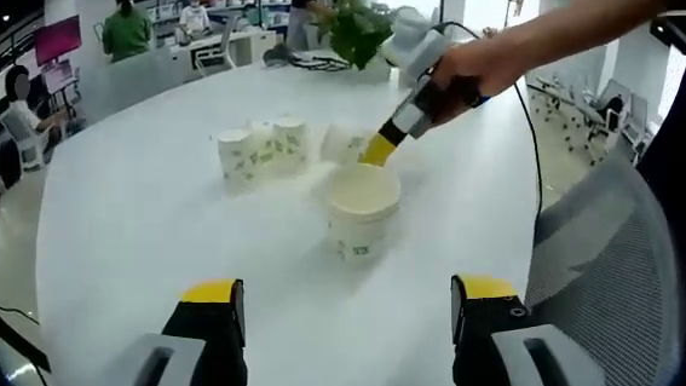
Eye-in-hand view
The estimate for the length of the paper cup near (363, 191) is 102 millimeters.
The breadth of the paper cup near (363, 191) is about 60 millimeters.
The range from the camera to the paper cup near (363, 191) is 246 millimeters.
